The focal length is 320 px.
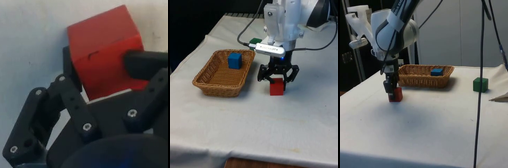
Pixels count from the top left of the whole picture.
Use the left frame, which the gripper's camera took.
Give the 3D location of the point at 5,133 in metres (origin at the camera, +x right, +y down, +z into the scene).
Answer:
(-0.082, 0.052, 0.328)

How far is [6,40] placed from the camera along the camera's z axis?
0.27m

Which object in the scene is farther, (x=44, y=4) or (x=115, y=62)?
(x=44, y=4)

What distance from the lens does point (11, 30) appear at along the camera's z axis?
0.26 m

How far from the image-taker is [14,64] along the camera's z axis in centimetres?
27.9

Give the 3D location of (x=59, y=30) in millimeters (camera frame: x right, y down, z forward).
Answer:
(-20, -44, 265)

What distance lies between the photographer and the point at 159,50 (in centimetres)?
28.7

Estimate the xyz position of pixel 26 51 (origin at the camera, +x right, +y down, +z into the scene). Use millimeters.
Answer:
(-49, -28, 273)

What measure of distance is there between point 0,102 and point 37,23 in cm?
9.0

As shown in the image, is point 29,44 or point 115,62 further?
point 29,44

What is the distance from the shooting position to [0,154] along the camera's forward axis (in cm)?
34.7

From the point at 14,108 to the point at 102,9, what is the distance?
12.7 cm

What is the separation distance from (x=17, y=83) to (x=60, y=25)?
0.229 feet

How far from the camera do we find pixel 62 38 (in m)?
0.27

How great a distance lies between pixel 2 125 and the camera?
32.1cm

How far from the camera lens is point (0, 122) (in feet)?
1.04

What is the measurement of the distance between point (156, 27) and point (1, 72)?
139mm

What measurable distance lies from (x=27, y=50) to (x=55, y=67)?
3.0 cm

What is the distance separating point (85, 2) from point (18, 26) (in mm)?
57

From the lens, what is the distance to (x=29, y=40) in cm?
26.7
